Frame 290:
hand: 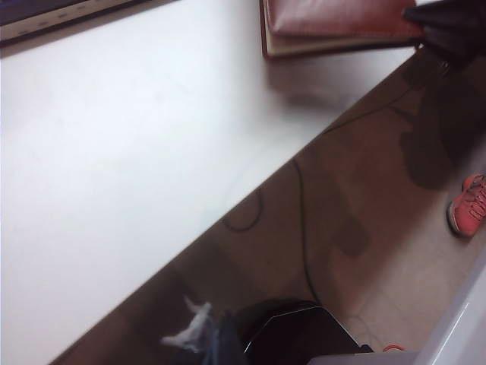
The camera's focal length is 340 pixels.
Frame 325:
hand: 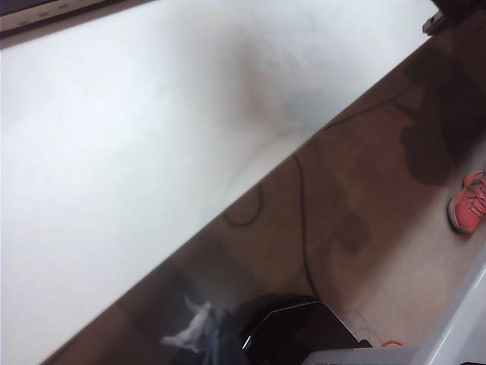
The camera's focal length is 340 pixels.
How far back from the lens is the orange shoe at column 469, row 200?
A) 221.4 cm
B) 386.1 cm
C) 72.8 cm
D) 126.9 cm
D
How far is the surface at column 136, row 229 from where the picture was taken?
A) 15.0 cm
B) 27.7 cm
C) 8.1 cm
B
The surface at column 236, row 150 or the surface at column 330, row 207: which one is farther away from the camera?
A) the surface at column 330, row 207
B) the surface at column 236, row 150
A
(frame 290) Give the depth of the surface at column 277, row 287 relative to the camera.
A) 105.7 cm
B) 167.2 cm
A
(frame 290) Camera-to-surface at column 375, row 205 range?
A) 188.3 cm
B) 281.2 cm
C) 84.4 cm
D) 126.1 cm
D
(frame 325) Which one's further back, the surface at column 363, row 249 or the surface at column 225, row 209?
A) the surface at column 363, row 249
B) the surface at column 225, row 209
A
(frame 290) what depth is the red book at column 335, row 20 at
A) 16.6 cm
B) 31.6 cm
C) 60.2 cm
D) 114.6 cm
B
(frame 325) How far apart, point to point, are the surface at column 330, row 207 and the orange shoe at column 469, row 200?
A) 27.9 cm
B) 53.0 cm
B
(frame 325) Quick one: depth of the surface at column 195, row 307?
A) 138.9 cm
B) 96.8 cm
B
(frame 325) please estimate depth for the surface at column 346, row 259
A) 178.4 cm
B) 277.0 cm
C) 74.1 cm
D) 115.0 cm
D
